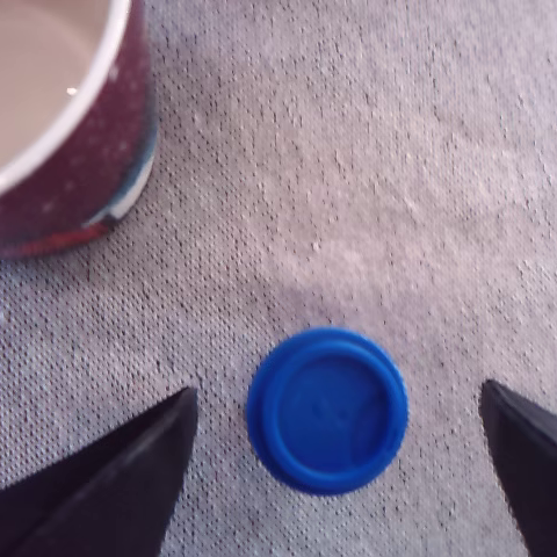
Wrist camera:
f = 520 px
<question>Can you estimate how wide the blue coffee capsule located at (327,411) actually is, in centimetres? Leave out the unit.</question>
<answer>3.6</answer>
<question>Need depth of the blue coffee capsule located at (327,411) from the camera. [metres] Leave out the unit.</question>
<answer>0.115</answer>
